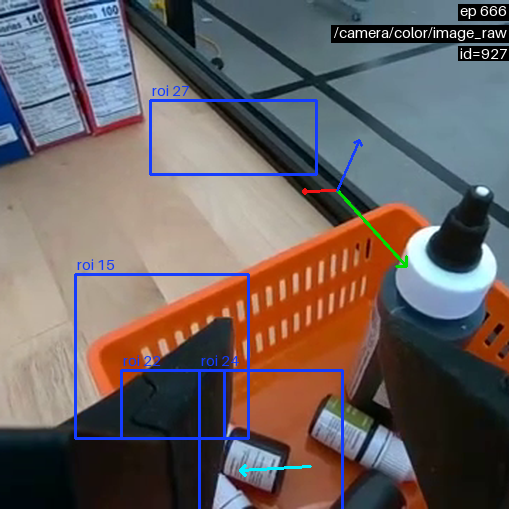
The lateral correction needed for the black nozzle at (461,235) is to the right.
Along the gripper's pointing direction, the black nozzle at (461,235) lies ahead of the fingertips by 0.9 in.
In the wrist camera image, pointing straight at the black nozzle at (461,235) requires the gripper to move up.
